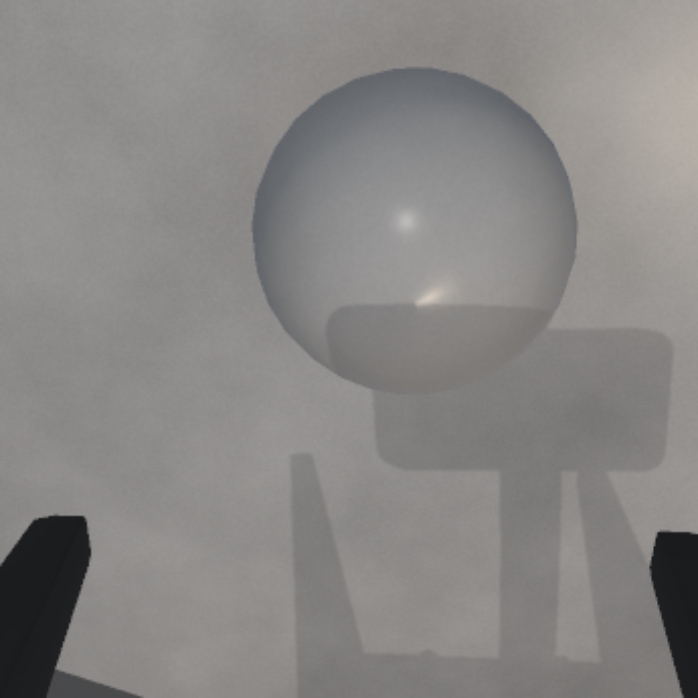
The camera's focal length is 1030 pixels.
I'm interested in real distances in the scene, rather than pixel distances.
- line length the point at (118,431) to the point at (90,660): 9.3 cm
- estimated depth of the ball at (413,231): 18.1 cm
- camera-to-point at (435,365) distance: 19.5 cm
- the point at (118,431) distance from lens: 28.8 cm
- farthest of the point at (567,421) and the point at (90,660): The point at (90,660)
